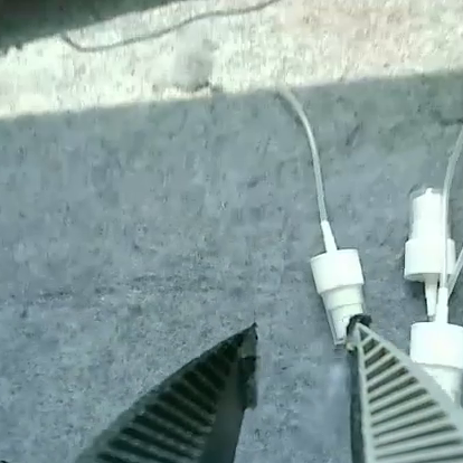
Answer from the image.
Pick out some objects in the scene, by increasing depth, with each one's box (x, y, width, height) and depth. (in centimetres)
white spray pump nozzle: [404, 188, 51, 130], 21.8 cm
white spray pump nozzle: [311, 248, 54, 96], 22.0 cm

